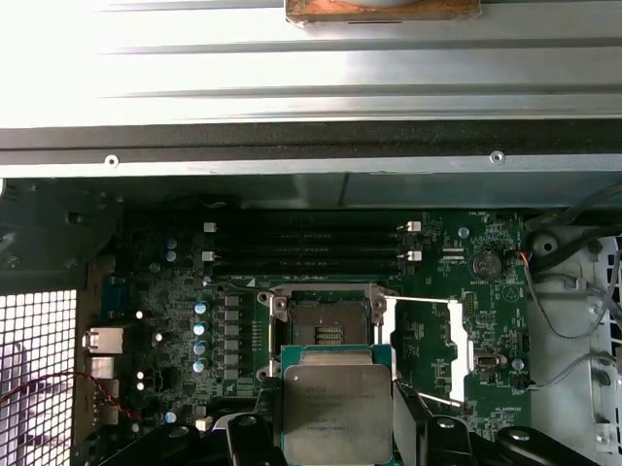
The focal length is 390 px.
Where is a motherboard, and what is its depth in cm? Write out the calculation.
Location: (212, 290)
Endpoints: (96, 325), (527, 322)
Apparent size = sqrt((527 - 96)^2 + (325 - 322)^2) = 431 px
Real size ≈ 30.2 cm
Depth = focal length * real size / apparent size = 390 * 30.2 / 431 = 27.3 cm
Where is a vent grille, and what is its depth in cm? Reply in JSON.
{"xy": [37, 320], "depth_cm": 21.4}
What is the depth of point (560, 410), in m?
0.283
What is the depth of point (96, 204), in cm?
22.2
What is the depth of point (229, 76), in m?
0.319
